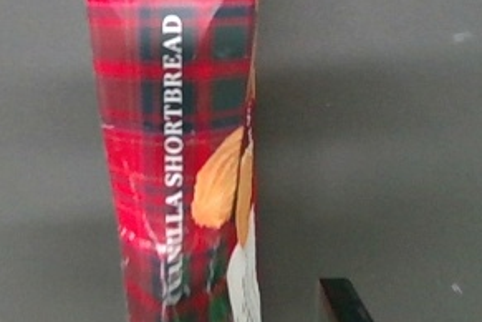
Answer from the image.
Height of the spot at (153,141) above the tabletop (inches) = 4.0
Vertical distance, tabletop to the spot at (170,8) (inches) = 4.0
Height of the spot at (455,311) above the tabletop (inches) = 0.0
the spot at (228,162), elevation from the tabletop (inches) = 3.9
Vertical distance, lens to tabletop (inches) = 9.8
